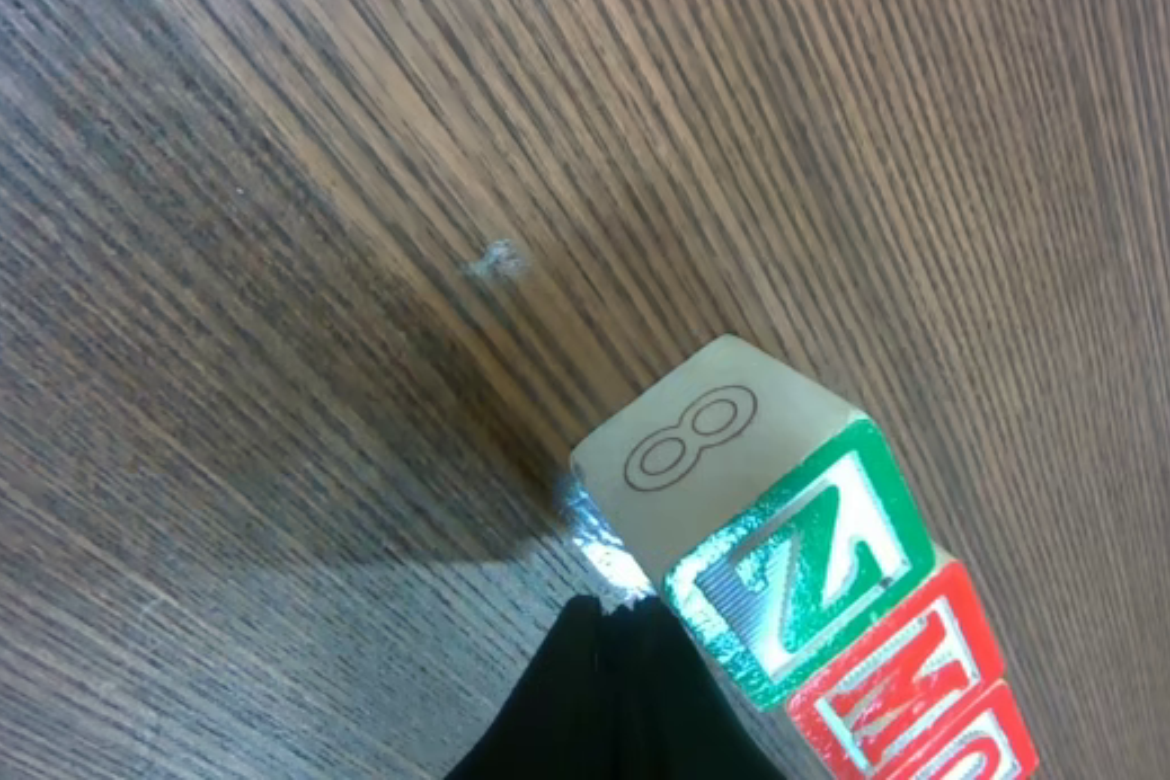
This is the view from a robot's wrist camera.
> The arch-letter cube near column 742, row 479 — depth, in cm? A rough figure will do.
The range from the camera to the arch-letter cube near column 742, row 479 is 8 centimetres.
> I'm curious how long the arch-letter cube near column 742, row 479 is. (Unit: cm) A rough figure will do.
The real-world length of the arch-letter cube near column 742, row 479 comes to approximately 4 centimetres.
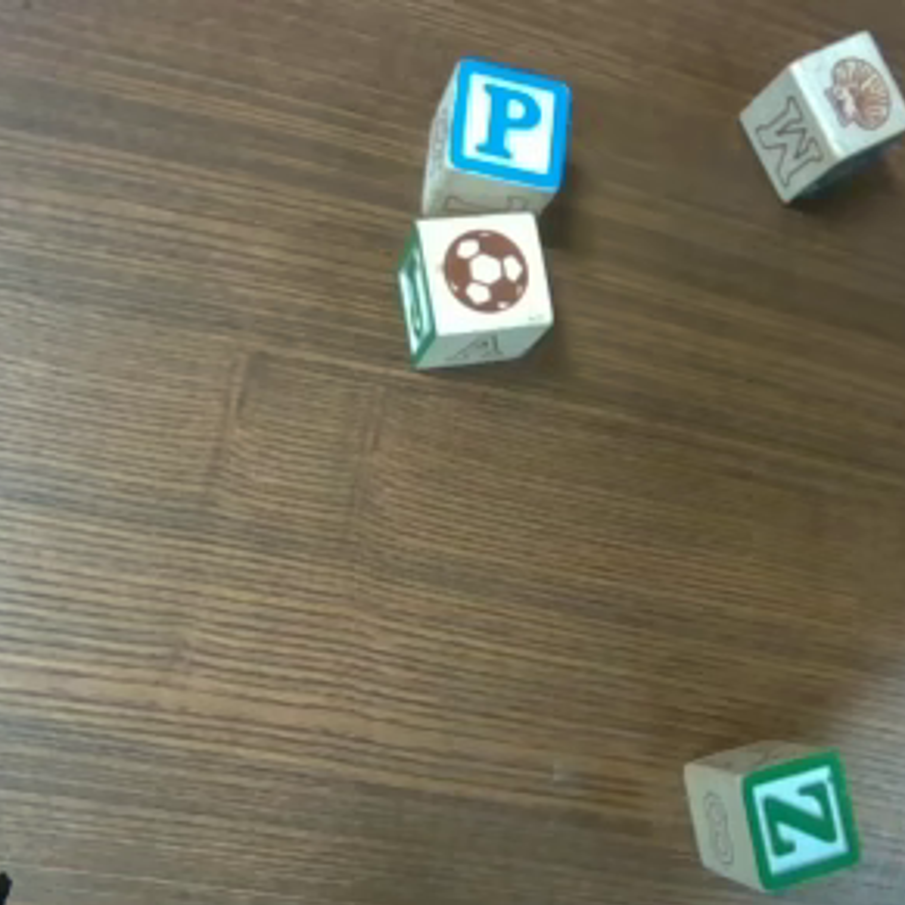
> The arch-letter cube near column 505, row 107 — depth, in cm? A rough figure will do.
The range from the camera to the arch-letter cube near column 505, row 107 is 25 centimetres.
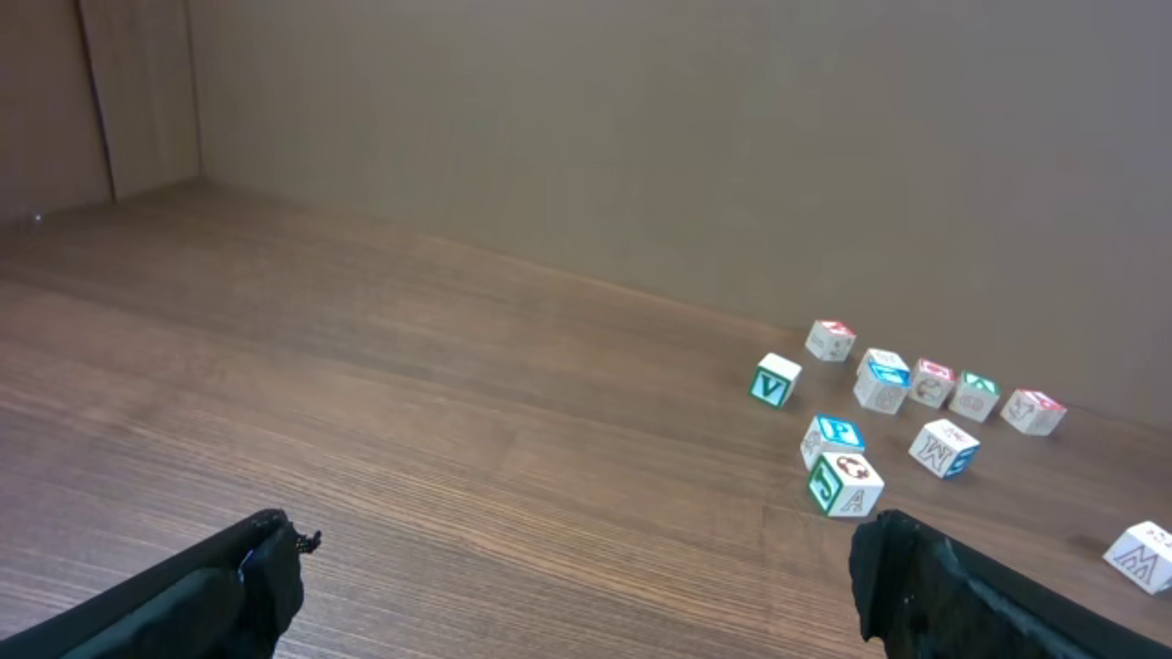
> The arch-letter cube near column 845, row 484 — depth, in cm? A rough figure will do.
The range from the camera to the arch-letter cube near column 845, row 484 is 37 centimetres.
